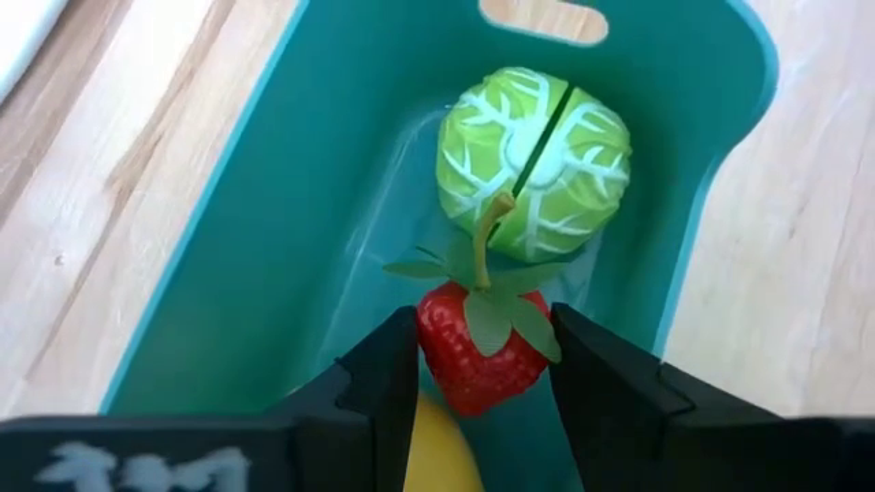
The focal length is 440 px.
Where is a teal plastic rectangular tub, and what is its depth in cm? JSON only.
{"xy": [317, 209], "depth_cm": 13.1}
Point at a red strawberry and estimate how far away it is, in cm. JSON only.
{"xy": [479, 380], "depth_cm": 9.2}
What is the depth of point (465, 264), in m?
0.098
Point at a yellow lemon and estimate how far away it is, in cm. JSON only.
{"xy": [442, 466], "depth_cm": 10.0}
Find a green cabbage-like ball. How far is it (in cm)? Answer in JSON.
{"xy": [569, 193], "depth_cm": 10.7}
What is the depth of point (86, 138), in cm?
18.0
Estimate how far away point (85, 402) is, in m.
0.153
